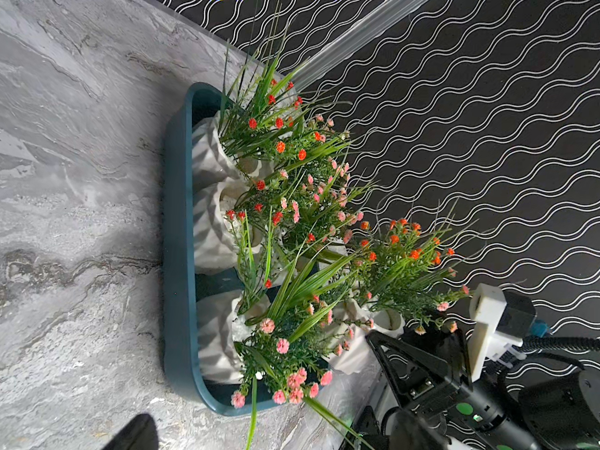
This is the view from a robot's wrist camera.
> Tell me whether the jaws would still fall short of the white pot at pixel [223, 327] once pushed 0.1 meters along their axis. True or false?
true
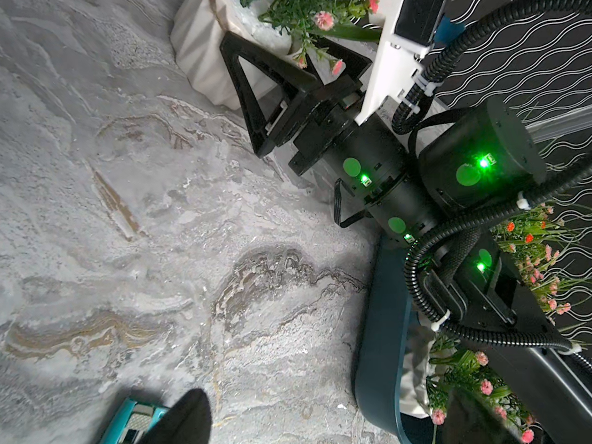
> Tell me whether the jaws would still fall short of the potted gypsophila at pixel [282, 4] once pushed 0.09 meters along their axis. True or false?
true
